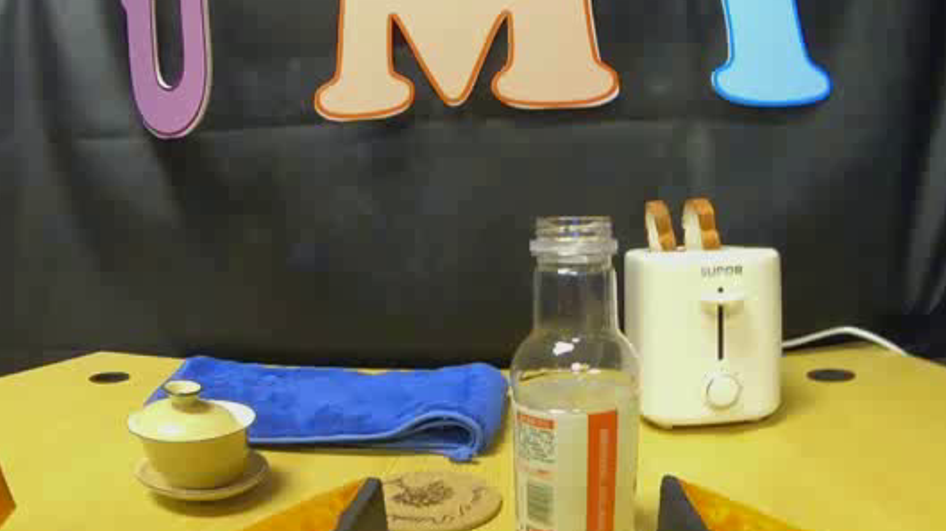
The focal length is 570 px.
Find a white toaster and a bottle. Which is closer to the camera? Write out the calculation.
White toaster: at (705, 333), depth ~ 48.1 cm
Bottle: at (576, 426), depth ~ 25.7 cm
Compare the depths: 25.7 < 48.1
Answer: bottle
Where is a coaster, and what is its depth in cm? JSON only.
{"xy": [440, 501], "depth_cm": 36.7}
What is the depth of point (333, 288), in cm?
74.7
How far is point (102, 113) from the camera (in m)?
0.70
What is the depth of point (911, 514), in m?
0.28
